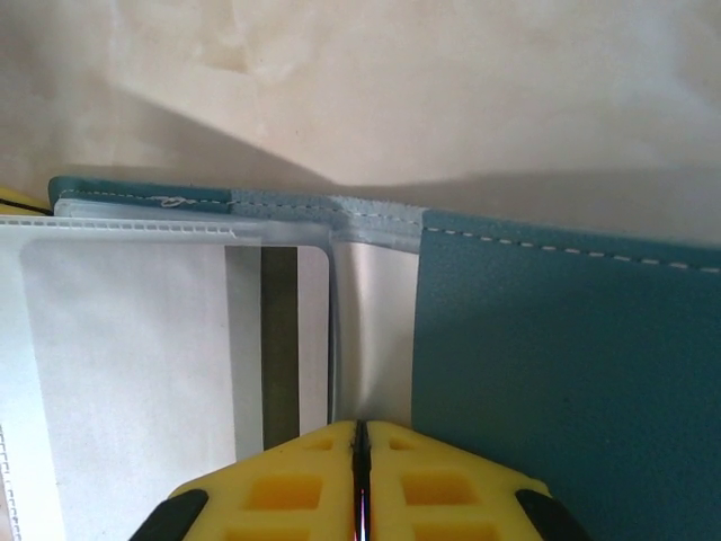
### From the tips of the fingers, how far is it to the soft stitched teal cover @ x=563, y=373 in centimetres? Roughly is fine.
4 centimetres

